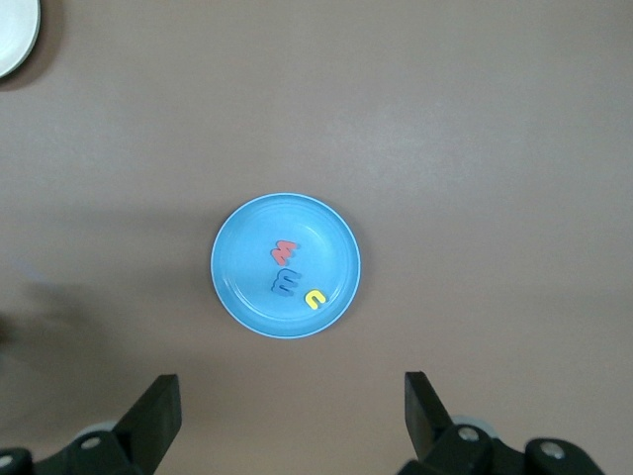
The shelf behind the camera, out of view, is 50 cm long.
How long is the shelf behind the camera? The shelf is 50 cm long.
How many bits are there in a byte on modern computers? Eight bits
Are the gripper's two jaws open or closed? Open, set apart
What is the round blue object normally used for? It is normally used for serving or holding food.
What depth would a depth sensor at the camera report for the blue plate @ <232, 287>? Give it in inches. 20.7
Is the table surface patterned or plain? Plain, without a pattern
